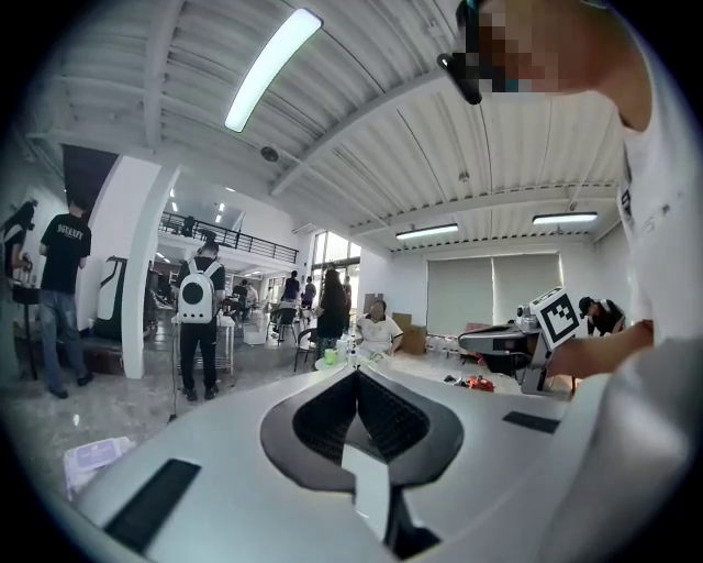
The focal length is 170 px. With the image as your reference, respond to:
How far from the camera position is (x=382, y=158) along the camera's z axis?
1698 mm

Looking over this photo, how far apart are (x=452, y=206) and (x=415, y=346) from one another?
10.913 feet

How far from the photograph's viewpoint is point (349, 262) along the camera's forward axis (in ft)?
17.454

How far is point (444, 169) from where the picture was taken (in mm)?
1684

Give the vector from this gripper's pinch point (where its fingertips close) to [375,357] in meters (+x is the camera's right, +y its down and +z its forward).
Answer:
(0.239, 0.789, 1.674)

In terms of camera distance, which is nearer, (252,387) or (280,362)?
(252,387)

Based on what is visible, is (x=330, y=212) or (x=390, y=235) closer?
(x=330, y=212)

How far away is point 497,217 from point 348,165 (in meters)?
2.760

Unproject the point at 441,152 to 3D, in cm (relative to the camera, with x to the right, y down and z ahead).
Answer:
(98.0, -147.4, 144.0)

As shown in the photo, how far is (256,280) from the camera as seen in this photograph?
5.635 meters

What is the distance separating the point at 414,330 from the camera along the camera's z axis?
13.362ft

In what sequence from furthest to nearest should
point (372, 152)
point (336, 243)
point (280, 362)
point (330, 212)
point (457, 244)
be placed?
1. point (336, 243)
2. point (457, 244)
3. point (330, 212)
4. point (280, 362)
5. point (372, 152)

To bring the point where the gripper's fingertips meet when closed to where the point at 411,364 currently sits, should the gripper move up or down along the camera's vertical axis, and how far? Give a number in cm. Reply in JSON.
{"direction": "down", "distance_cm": 161.8}

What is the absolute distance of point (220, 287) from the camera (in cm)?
135.4

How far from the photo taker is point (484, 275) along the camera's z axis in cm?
347.0

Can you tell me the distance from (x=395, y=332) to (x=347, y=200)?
2223 mm

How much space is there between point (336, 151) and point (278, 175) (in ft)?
3.232

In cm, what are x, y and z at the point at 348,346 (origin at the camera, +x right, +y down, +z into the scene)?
(-3.7, 50.6, 128.1)

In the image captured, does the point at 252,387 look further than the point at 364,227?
No

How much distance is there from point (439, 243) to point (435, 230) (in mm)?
1626

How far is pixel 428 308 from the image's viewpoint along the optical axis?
427.3cm

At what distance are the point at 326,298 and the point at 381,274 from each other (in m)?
3.412

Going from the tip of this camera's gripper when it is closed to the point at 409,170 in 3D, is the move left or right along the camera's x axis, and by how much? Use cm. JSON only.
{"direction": "right", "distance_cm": 70.6}

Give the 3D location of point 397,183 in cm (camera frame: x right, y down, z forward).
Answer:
(61.9, -142.9, 210.0)

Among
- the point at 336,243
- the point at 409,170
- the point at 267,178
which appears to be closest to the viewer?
the point at 409,170

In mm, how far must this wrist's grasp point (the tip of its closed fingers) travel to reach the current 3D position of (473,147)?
2297

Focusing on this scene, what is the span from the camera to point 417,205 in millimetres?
2544
